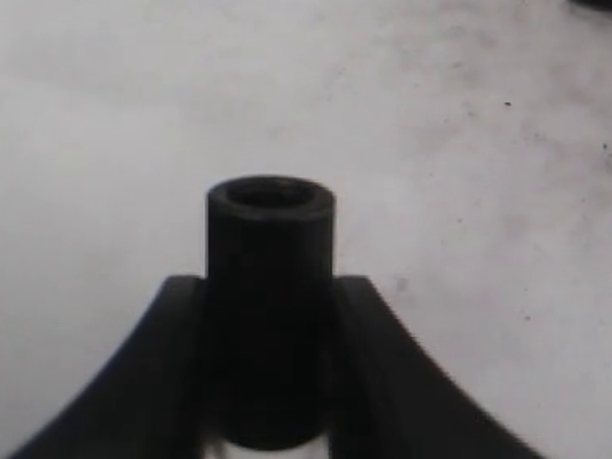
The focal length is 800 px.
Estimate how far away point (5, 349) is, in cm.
24.4
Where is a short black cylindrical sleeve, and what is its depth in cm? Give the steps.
Location: (271, 230)
Edge pixels: (264, 450), (270, 176)
Span in pixels = sqrt((270 - 264)**2 + (450 - 176)**2) = 274 px
Physical span ~ 3.8 cm
Distance = focal length * physical span / span in pixels = 800 * 3.8 / 274 = 11.1 cm
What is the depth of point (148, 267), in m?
0.259
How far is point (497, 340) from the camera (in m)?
0.226
